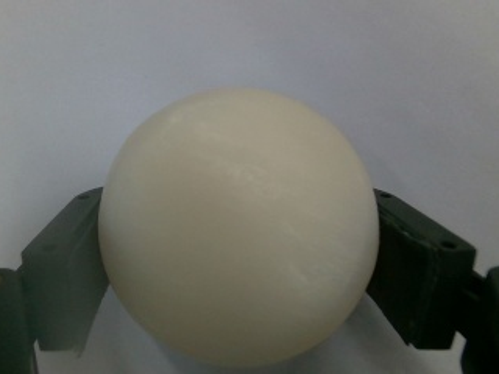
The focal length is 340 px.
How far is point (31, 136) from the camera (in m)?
0.122
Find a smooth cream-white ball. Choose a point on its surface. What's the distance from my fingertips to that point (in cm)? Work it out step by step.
Where the fingertips would meet: at (227, 206), depth ≈ 11.2 cm
Smooth cream-white ball: at (239, 214), depth ≈ 6.6 cm
Ahead = object depth − fingertip depth = 6.6 − 11.2 = -4.6 cm
Right of the fingertips ≈ -0.1 cm
Down from the fingertips ≈ -0.1 cm
Straight-line distance = √(ahead² + right² + down²) = √((-4.6)² + (-0.1)² + (-0.1)²) = 4.6 cm
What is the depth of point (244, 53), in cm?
12.2
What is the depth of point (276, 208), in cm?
6.7
